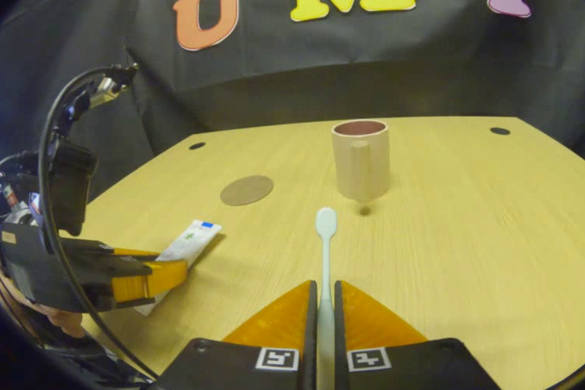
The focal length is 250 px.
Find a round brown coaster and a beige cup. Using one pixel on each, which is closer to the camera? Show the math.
Round brown coaster: at (252, 185), depth ~ 41.3 cm
Beige cup: at (360, 137), depth ~ 28.6 cm
Comparison: 28.6 < 41.3
Closer to the camera: beige cup
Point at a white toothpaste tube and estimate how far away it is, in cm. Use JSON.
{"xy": [200, 232], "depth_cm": 28.8}
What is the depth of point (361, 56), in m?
0.590
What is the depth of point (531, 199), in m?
0.270
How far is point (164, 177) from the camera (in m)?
0.500
